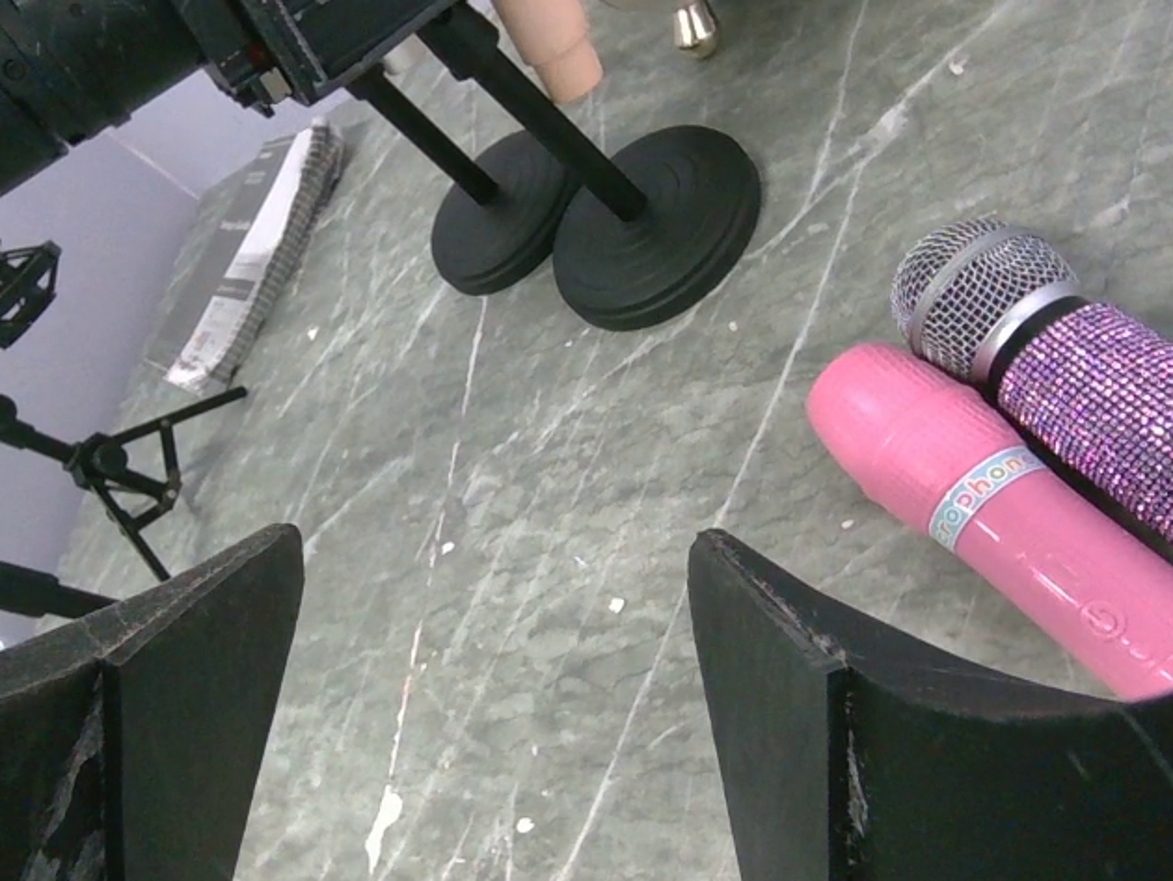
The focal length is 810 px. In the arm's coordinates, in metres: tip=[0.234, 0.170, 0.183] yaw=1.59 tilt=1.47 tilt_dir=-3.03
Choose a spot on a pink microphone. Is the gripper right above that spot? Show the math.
Pink microphone: pixel (931, 451)
Where the gripper would land: (854, 720)
Gap right in the picture ~ 0.053 m
Gap up in the picture ~ 0.061 m
Picture right, in the arm's axes = (cos(yaw), sin(yaw)) = (cos(1.59), sin(1.59)) = (-0.019, 1.000)
Picture up, in the arm's axes = (-sin(yaw), cos(yaw)) = (-1.000, -0.019)
Move = gap right * picture right + gap up * picture up = 0.053 * (-0.019, 1.000) + 0.061 * (-1.000, -0.019) = (-0.062, 0.052) m
Goal = tip + move = (0.234, 0.170) + (-0.062, 0.052) = (0.172, 0.222) m
Length of the move = sqrt((-0.062)**2 + 0.052**2) = 0.081 m
Lined up (within 0.02 m)? 0.081 >= 0.02, so no
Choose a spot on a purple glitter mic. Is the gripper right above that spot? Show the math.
Purple glitter mic: pixel (1140, 414)
Where the gripper would land: (854, 720)
Gap right in the picture ~ 0.103 m
Gap up in the picture ~ 0.054 m
Picture right, in the arm's axes = (cos(yaw), sin(yaw)) = (cos(1.59), sin(1.59)) = (-0.019, 1.000)
Picture up, in the arm's axes = (-sin(yaw), cos(yaw)) = (-1.000, -0.019)
Move = gap right * picture right + gap up * picture up = 0.103 * (-0.019, 1.000) + 0.054 * (-1.000, -0.019) = (-0.056, 0.102) m
Goal = tip + move = (0.234, 0.170) + (-0.056, 0.102) = (0.178, 0.272) m
Length of the move = sqrt((-0.056)**2 + 0.102**2) = 0.116 m
Lined up (within 0.02 m)? 0.116 >= 0.02, so no
